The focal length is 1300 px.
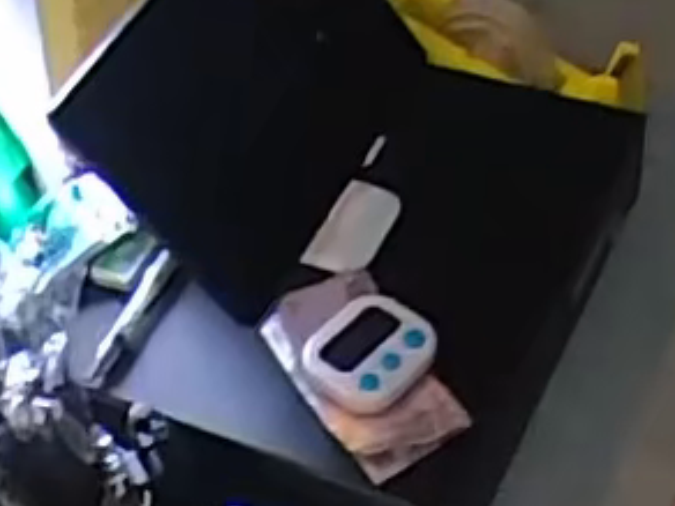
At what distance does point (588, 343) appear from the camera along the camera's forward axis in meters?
0.886

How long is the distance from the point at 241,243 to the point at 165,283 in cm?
7.5

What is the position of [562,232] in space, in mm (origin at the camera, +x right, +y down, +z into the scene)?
(150, -13, 864)

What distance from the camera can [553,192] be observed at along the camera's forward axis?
0.857 meters

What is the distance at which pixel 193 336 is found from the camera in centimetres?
77.8

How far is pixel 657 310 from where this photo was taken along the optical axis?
90.3cm

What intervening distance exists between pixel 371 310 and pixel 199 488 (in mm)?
138

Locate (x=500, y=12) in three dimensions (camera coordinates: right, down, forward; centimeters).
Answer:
(11.4, -16.6, 91.7)

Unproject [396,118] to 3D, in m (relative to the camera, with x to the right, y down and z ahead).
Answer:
(0.037, -0.082, 0.814)

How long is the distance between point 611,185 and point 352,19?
8.25 inches

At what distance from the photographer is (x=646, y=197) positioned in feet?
2.917

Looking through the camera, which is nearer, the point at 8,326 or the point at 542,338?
the point at 8,326

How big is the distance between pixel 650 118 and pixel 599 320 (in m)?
0.139

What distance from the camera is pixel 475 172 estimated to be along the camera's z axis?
0.833m

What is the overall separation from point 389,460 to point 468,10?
0.373 meters

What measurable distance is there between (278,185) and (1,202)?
0.200 metres

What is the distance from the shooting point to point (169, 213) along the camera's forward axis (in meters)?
0.696

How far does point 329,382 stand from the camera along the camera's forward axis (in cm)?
71.1

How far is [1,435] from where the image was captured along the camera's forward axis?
22.76 inches
